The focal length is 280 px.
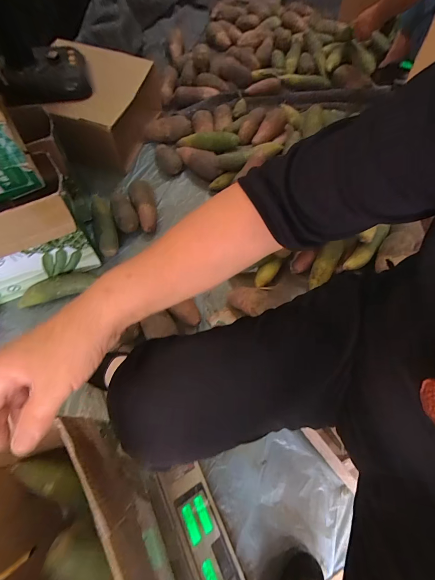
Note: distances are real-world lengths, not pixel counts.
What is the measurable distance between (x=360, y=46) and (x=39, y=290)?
5.033ft

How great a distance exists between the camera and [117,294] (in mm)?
217

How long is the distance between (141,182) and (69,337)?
78.9cm

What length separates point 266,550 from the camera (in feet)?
1.731

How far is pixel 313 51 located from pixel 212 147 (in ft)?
2.563

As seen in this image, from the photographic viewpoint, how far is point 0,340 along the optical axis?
69.0cm

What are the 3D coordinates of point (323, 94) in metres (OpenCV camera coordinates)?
(0.425, -0.779, 1.132)

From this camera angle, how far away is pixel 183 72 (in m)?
1.181

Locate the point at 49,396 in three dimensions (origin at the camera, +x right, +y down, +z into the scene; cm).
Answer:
(-12.0, 7.6, 20.2)

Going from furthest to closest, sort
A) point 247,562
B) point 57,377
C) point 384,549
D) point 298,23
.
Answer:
1. point 298,23
2. point 247,562
3. point 384,549
4. point 57,377

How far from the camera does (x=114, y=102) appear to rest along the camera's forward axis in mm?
985

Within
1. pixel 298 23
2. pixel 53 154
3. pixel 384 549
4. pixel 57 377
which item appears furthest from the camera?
pixel 298 23

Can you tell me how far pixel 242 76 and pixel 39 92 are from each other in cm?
75.7

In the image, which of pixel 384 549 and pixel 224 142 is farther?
pixel 224 142

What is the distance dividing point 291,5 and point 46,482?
206.0 cm

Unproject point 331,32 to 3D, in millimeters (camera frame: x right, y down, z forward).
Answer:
(518, -1178, 1296)

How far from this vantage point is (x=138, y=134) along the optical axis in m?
1.154

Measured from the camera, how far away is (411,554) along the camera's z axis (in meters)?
0.273

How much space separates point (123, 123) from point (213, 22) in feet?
2.361

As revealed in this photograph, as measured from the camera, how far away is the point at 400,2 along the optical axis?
0.790 meters

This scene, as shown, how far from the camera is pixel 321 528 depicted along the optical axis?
543 millimetres

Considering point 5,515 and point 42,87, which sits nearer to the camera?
point 5,515

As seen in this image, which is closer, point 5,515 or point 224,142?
point 5,515
